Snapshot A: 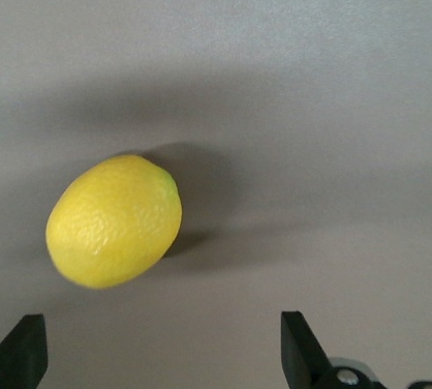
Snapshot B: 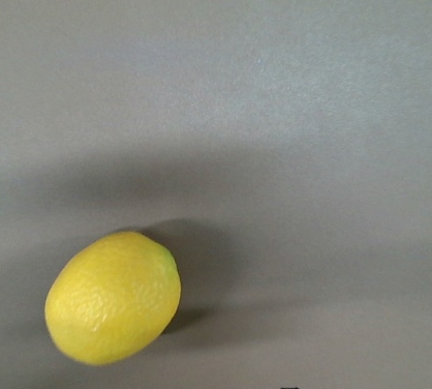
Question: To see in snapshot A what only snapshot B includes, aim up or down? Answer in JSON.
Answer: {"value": "up"}

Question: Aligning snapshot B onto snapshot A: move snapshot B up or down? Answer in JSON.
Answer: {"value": "up"}

